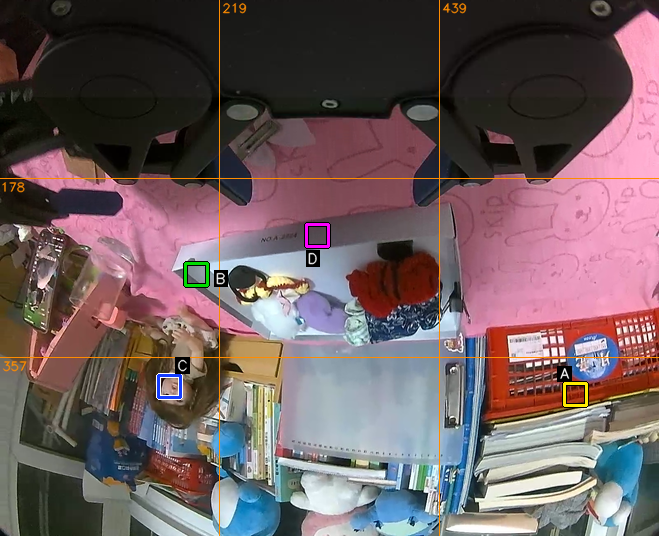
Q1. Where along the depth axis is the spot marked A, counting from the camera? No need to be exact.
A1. 32cm

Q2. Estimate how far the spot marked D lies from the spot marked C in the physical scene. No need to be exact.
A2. 48cm

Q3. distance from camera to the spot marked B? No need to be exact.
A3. 35cm

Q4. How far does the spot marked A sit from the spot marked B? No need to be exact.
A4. 56cm

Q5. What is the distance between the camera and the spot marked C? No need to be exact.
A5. 52cm

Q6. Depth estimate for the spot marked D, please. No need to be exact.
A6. 25cm

